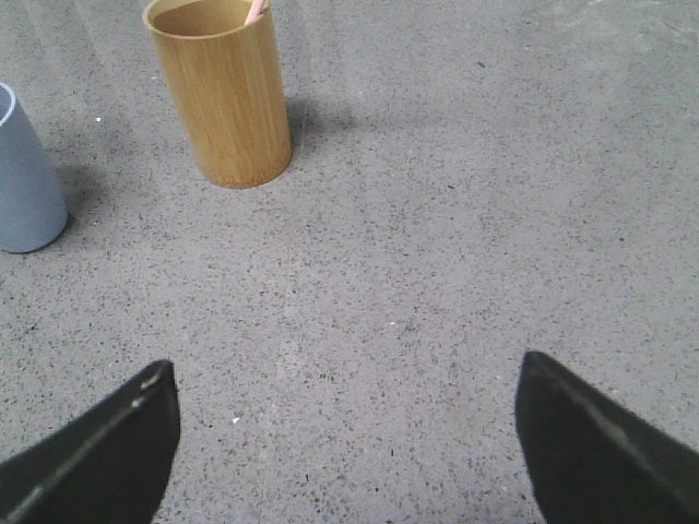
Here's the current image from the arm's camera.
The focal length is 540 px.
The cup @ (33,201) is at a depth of 371 mm.
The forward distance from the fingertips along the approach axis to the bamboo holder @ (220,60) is 265 mm.
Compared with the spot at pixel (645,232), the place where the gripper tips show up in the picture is lower.
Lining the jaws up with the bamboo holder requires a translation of 85 mm left and 63 mm up.
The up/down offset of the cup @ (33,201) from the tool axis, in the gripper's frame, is 29 mm down.
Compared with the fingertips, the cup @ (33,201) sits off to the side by 219 mm left.
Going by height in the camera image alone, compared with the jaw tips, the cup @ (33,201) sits higher.
